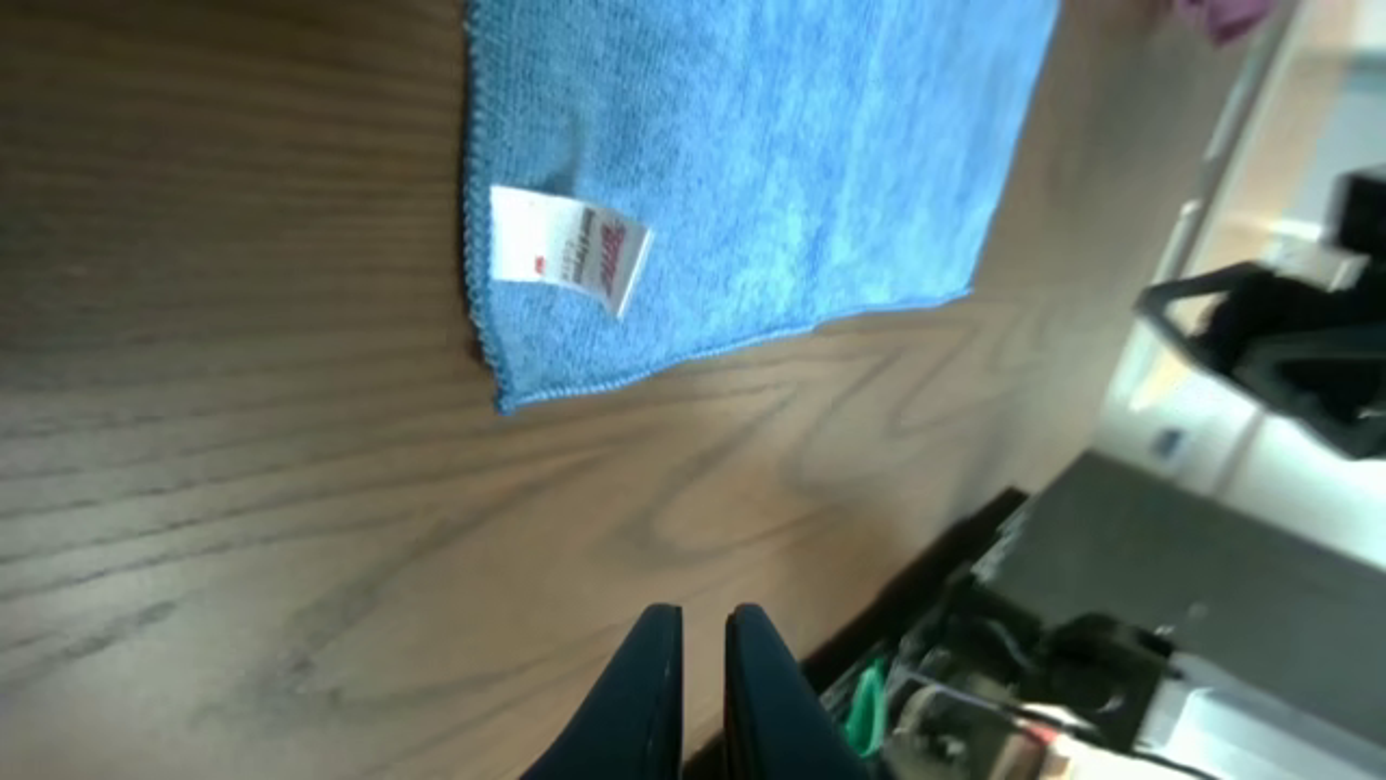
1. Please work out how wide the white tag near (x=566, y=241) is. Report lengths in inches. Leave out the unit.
0.8
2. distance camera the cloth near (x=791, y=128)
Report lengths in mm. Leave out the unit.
216
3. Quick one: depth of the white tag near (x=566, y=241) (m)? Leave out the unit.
0.161
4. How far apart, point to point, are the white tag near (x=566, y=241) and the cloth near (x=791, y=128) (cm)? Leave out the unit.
9.3
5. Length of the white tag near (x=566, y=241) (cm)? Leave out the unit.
3.3
